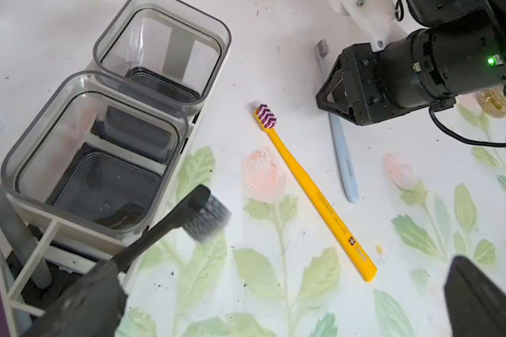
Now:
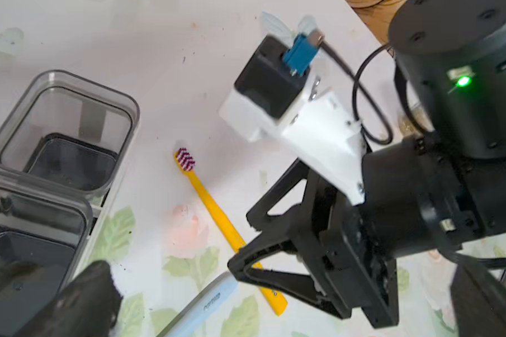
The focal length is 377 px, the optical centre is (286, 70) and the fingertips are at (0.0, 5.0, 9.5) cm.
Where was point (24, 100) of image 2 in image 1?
[122, 14]
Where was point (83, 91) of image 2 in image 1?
[174, 14]
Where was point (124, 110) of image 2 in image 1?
[213, 37]
